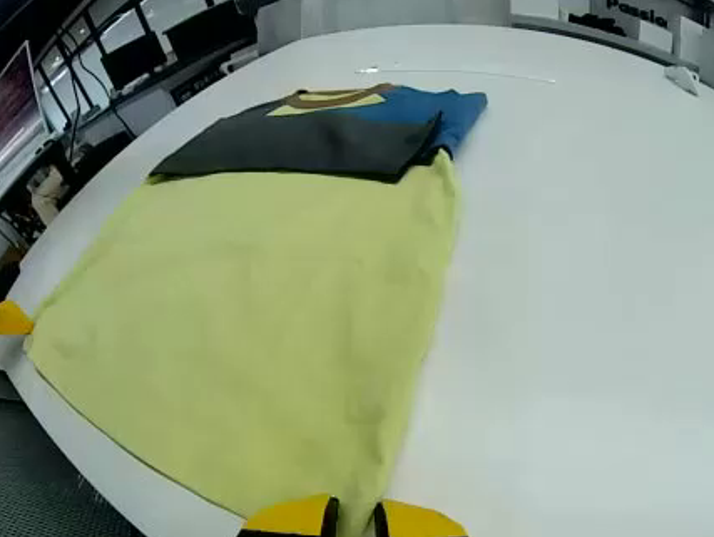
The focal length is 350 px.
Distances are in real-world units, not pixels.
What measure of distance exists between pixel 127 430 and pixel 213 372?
0.062 meters

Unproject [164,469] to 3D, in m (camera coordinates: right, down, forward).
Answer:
(-0.091, 0.089, 0.127)

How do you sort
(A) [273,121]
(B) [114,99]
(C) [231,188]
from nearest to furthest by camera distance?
(C) [231,188]
(A) [273,121]
(B) [114,99]

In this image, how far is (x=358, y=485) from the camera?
110mm

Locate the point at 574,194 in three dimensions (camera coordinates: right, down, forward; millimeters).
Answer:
(146, -57, 205)

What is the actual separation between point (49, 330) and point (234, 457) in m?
0.249

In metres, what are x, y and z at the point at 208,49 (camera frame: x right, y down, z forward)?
(-1.105, -1.782, 2.202)

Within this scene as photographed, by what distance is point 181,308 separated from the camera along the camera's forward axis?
0.647 feet

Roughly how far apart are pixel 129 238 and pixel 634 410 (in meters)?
0.385

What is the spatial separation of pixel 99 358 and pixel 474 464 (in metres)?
0.231

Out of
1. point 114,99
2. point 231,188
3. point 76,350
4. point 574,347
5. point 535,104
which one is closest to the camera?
point 574,347

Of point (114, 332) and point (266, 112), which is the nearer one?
point (114, 332)

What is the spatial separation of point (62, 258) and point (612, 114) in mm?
666

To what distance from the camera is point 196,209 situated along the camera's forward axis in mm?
278

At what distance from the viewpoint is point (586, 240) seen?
176 mm

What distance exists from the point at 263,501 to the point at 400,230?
15.7 cm

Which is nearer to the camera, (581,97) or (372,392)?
(372,392)

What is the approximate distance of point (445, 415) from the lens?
0.125m

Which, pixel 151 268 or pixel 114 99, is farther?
pixel 114 99

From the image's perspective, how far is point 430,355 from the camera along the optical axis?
0.475 feet

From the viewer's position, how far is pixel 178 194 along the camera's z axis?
0.313m

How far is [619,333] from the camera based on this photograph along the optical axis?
13.2 centimetres

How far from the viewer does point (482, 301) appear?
159 mm
